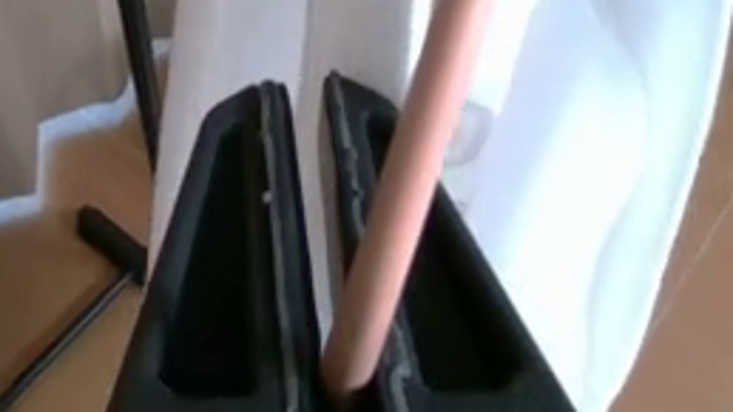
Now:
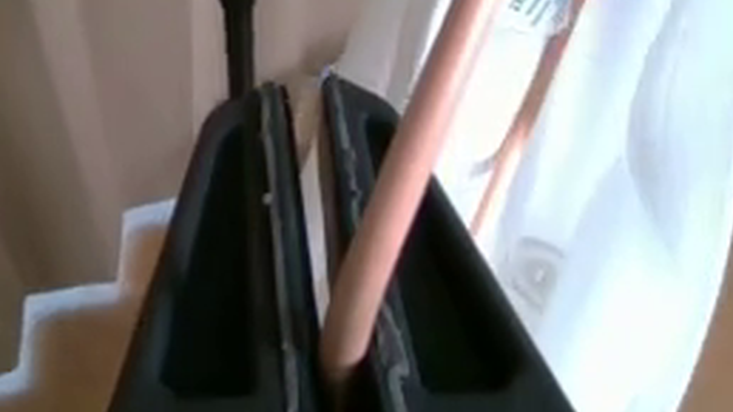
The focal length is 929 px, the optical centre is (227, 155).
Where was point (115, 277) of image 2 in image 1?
[34, 188]
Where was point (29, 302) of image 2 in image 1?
out of view
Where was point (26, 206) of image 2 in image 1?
out of view
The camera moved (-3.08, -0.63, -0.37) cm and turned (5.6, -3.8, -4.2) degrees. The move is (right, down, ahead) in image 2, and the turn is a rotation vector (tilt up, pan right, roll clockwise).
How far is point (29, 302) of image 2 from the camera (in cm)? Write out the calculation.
Match in image 1: out of view, so can't triangulate
Depth by eye ≈ 125.4 cm
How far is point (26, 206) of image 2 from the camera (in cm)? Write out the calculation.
Match in image 1: out of view, so can't triangulate
Depth by eye ≈ 110.8 cm
